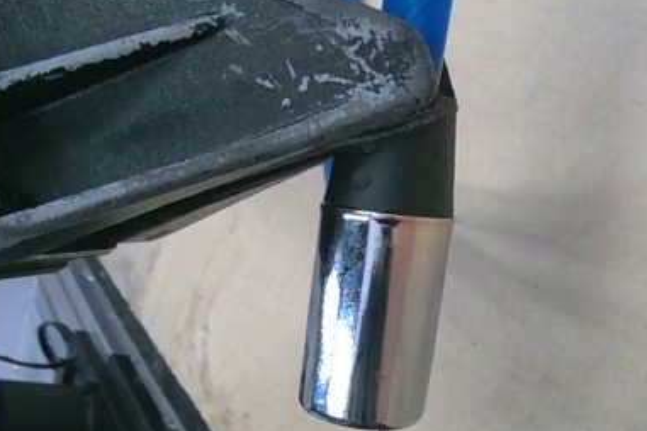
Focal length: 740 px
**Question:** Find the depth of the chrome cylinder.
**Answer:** 12.5 cm

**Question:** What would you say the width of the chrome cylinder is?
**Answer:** 2.2 cm

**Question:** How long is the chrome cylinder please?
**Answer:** 3.7 cm

